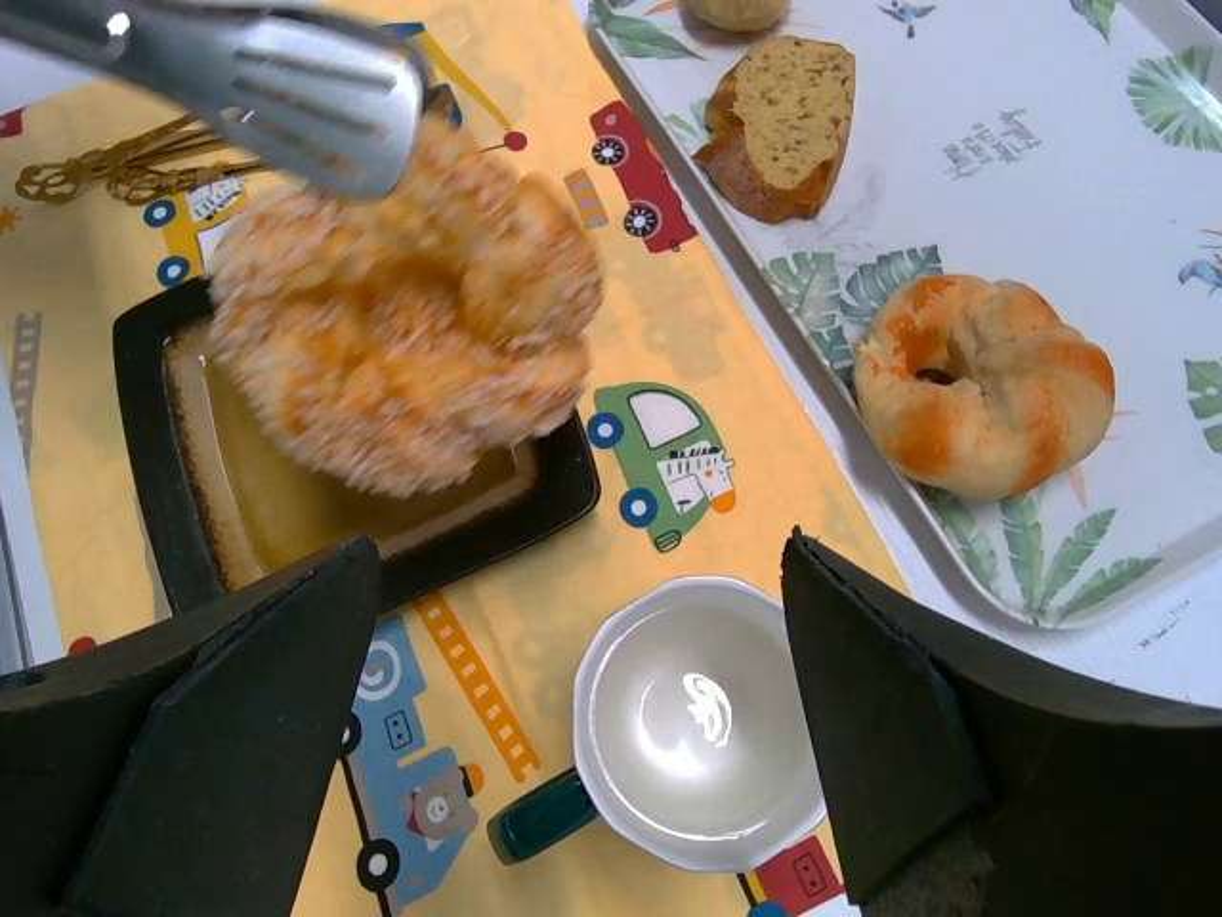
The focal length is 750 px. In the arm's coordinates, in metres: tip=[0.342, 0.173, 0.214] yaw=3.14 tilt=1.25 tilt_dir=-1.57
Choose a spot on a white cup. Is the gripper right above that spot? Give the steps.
White cup: pixel (705, 717)
Going straight down, the gripper lands at: (591, 624)
Offset right in the picture: about 0.046 m
Offset up in the picture: about -0.022 m
Picture right, in the arm's axes = (cos(yaw), sin(yaw)) = (cos(3.14), sin(3.14)) = (-1.000, 0.002)
Picture up, in the arm's axes = (-sin(yaw), cos(yaw)) = (-0.002, -1.000)
Move = offset right * picture right + offset up * picture up = 0.046 * (-1.000, 0.002) + (-0.022) * (-0.002, -1.000) = (-0.046, 0.022) m
New position = tip + move = (0.342, 0.173) + (-0.046, 0.022) = (0.296, 0.195) m
Length of the move = sqrt((-0.046)^2 + 0.022^2) = 0.051 m
Lined up (within 0.02 m)? 0.051 >= 0.02, so no
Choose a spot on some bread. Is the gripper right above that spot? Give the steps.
Bread: pixel (403, 325)
Going straight down, the gripper lands at: (591, 624)
Offset right in the picture: about -0.062 m
Offset up in the picture: about 0.093 m
Picture right, in the arm's axes = (cos(yaw), sin(yaw)) = (cos(3.14), sin(3.14)) = (-1.000, 0.002)
Picture up, in the arm's axes = (-sin(yaw), cos(yaw)) = (-0.002, -1.000)
Move = offset right * picture right + offset up * picture up = -0.062 * (-1.000, 0.002) + 0.093 * (-0.002, -1.000) = (0.062, -0.093) m
New position = tip + move = (0.342, 0.173) + (0.062, -0.093) = (0.404, 0.080) m
Length of the move = sqrt(0.062^2 + (-0.093)^2) = 0.112 m
Lined up (within 0.02 m)? 0.112 >= 0.02, so no
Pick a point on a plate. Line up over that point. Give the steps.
Plate: pixel (151, 501)
Going straight down, the gripper lands at: (591, 624)
Offset right in the picture: about -0.204 m
Offset up in the picture: about 0.069 m
Picture right, in the arm's axes = (cos(yaw), sin(yaw)) = (cos(3.14), sin(3.14)) = (-1.000, 0.002)
Picture up, in the arm's axes = (-sin(yaw), cos(yaw)) = (-0.002, -1.000)
Move = offset right * picture right + offset up * picture up = -0.204 * (-1.000, 0.002) + 0.069 * (-0.002, -1.000) = (0.204, -0.069) m
New position = tip + move = (0.342, 0.173) + (0.204, -0.069) = (0.546, 0.104) m
Length of the move = sqrt(0.204^2 + (-0.069)^2) = 0.215 m
Lined up before the move (within 0.02 m)? 0.215 >= 0.02, so no
